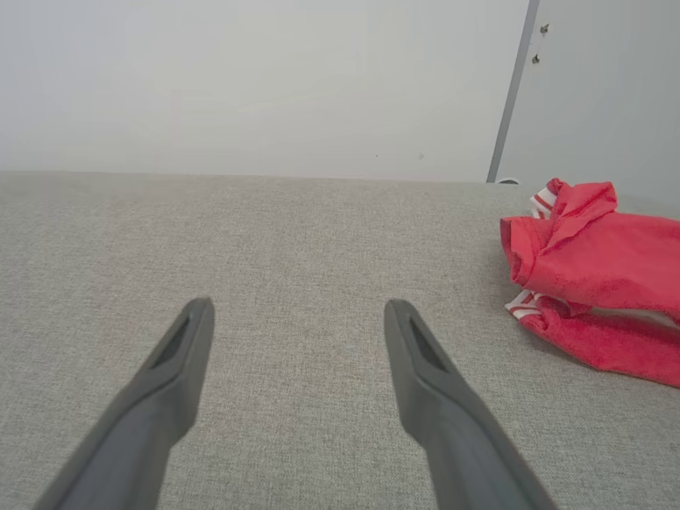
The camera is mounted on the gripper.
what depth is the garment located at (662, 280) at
The depth is 24.9 cm.
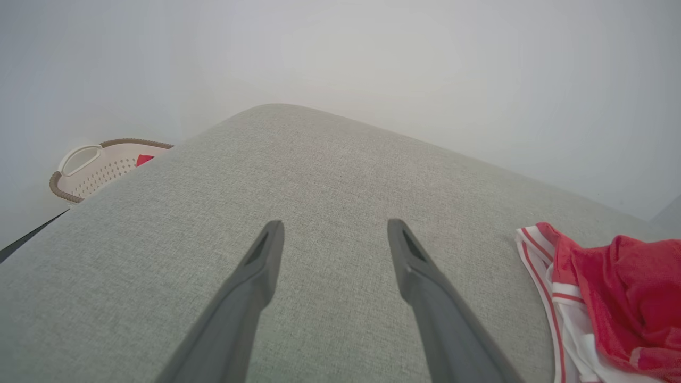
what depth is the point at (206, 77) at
The depth is 72.6 cm.
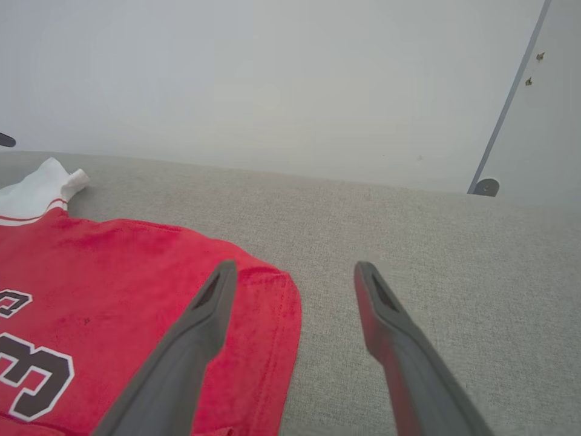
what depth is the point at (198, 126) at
The depth is 59.8 cm.
